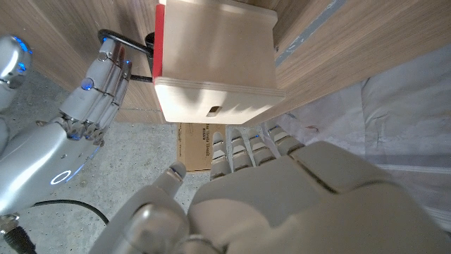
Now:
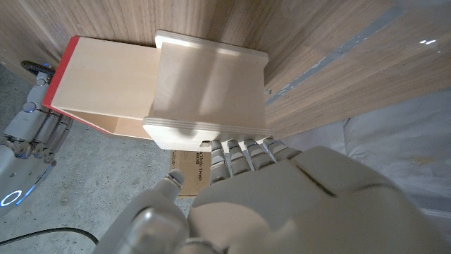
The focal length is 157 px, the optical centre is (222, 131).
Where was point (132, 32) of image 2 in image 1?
out of view
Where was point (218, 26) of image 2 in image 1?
out of view
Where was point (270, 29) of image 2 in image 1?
out of view
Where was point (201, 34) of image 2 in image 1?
out of view
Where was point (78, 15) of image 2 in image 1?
out of view
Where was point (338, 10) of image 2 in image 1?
out of view
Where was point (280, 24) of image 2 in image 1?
out of view
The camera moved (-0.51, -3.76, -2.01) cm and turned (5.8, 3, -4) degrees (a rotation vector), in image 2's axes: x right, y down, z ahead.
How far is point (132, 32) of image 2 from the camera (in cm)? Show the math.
Match in image 1: out of view, so can't triangulate
Estimated depth ~ 16.4 cm
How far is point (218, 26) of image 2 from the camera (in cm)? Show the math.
Match in image 1: out of view, so can't triangulate
Estimated depth ~ 15.4 cm
